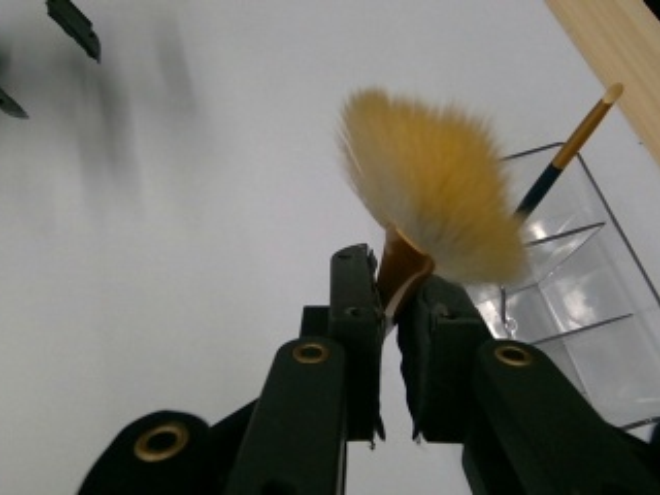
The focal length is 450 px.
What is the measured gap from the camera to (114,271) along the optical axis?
1.066 feet

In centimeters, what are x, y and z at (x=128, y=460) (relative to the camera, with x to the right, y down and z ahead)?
(-2.4, 2.5, 5.3)

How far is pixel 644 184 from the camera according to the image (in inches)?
12.43

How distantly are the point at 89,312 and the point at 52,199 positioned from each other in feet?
0.341

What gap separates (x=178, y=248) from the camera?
0.327m

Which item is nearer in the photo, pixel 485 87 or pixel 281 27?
pixel 485 87

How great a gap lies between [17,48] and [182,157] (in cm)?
21.1

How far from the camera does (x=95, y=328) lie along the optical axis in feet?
1.018

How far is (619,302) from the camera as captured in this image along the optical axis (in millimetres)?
286

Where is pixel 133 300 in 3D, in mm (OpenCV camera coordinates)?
(-137, 37, 315)

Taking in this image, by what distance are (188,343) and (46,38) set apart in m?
0.327

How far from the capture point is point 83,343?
0.307m

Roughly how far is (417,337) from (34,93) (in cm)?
44.0

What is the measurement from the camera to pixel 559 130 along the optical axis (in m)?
0.333

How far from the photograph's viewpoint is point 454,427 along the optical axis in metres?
0.077

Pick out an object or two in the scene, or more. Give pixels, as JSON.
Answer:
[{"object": "brush", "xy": [434, 186]}]

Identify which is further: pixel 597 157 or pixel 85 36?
pixel 597 157

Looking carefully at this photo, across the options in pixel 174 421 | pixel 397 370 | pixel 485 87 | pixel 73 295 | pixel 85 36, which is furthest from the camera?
pixel 485 87
